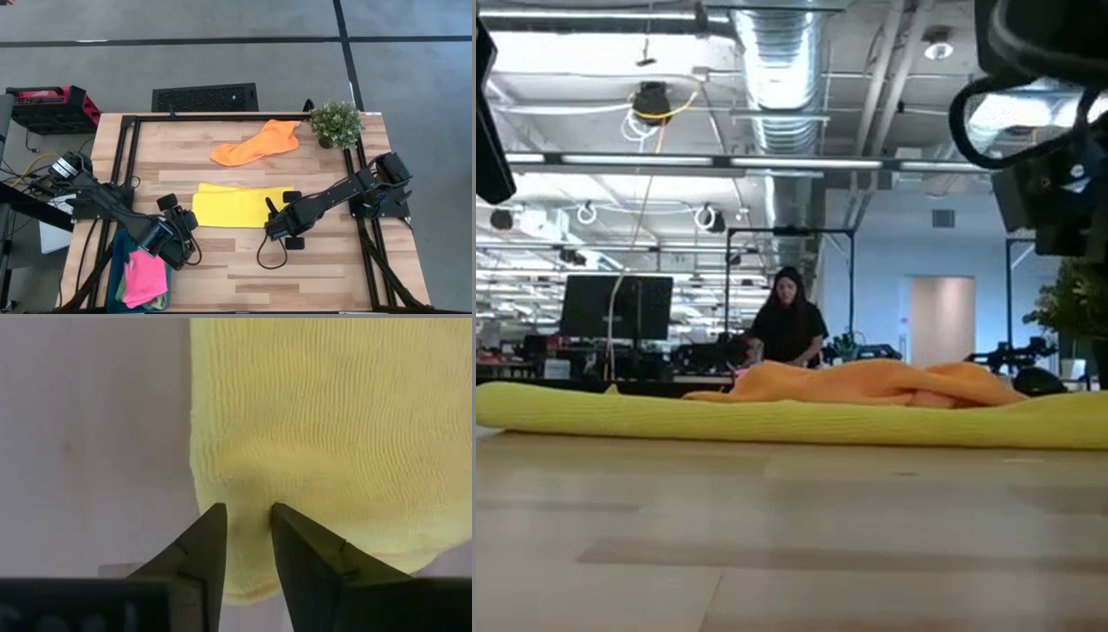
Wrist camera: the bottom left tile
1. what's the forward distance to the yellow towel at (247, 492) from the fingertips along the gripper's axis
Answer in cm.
1.1 centimeters
